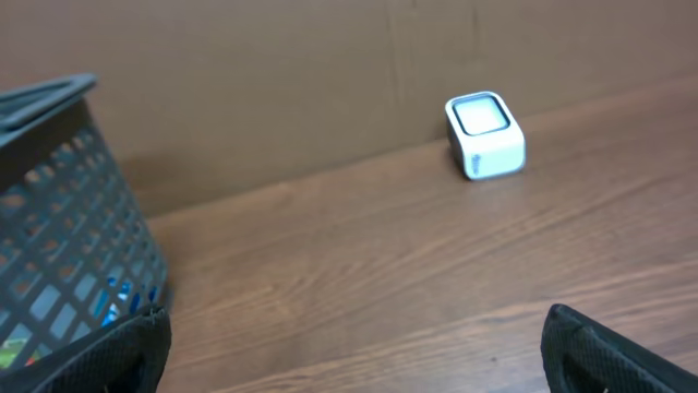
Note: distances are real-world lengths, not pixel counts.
Find the distance between the spot at <662, 262> and the spot at <29, 246>.
Answer: 57.0 cm
the spot at <456, 182> further than 35 cm from cam
True or false?
Answer: True
Which one is farther, camera-wise: the spot at <29, 246> or the spot at <662, 262>?
Answer: The spot at <662, 262>
Which has the lower depth value, the spot at <394, 320> or the spot at <542, 161>?
Answer: The spot at <394, 320>
